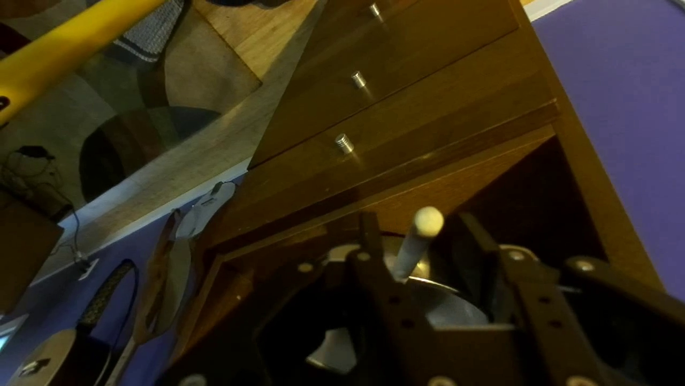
Which object has the greater depth, the spot at pixel (408, 340) or the spot at pixel (649, 224)? Answer in a sentence. Between the spot at pixel (408, 340) and the spot at pixel (649, 224), the object deeper in the scene is the spot at pixel (649, 224).
Depth ordering question: the spot at pixel (185, 93) in front of the spot at pixel (351, 129) relative to the camera? Answer yes or no. no
Is the spot at pixel (86, 201) nearer than 150cm to the camera or not? Answer yes or no. no
What's the distance to the spot at pixel (266, 242) from the camera position? A rough figure will do. Answer in a sentence. The image puts the spot at pixel (266, 242) at a depth of 39cm.
